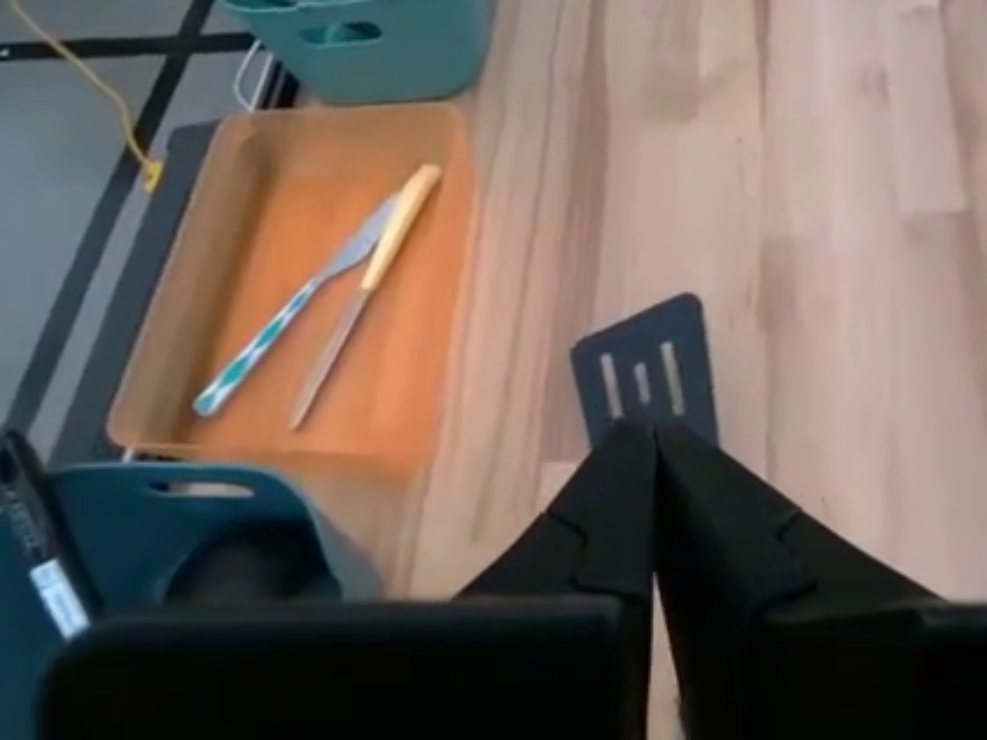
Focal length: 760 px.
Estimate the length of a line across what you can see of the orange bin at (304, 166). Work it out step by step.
Physical size ≈ 19.4 cm
Opposite edges: (172, 257), (455, 304)
Apparent size = √((455 − 172)² + (304 − 257)²) = 287 px
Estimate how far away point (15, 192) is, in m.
1.852
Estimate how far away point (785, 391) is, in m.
0.464
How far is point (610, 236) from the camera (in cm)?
53.2
